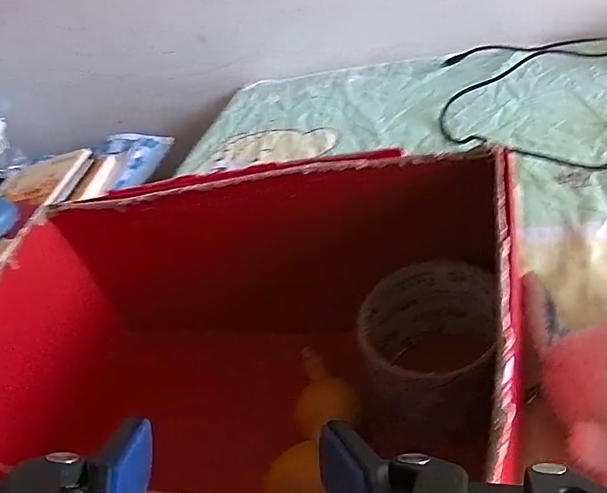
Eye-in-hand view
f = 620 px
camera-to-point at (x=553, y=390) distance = 0.269 m.
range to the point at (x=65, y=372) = 0.393 m.
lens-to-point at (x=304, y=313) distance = 0.398 m.
